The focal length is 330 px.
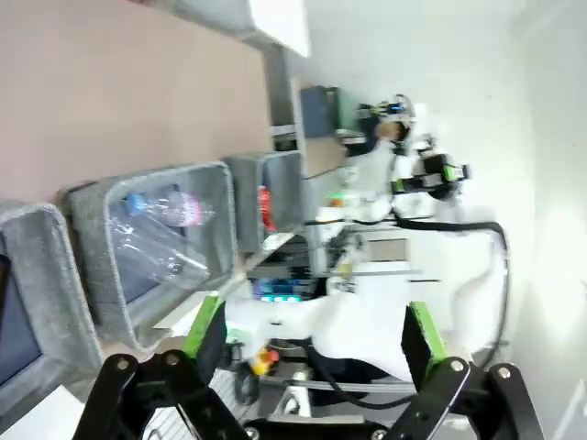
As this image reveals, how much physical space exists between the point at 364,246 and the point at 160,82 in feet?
7.658

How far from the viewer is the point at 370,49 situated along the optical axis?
2809 mm

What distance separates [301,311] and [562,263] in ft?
7.969

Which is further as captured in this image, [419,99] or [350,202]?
[419,99]

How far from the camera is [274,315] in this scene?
0.934 m

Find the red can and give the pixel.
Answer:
(263, 206)

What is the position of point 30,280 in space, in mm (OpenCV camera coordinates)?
(-297, 62, 289)

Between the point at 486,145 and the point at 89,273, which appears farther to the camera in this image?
the point at 486,145

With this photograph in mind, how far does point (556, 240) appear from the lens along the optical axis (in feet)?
7.031

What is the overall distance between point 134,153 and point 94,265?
0.219m

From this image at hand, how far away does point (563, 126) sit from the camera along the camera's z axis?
6.201 feet

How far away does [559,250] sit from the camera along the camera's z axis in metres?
2.090

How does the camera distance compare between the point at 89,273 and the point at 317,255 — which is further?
the point at 317,255

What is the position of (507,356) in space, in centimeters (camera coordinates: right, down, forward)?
(230.2, 141.1, 286.2)

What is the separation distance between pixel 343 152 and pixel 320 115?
0.944 m

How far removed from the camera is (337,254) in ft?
7.325

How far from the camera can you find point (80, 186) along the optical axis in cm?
38.1

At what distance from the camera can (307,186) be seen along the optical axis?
1803mm
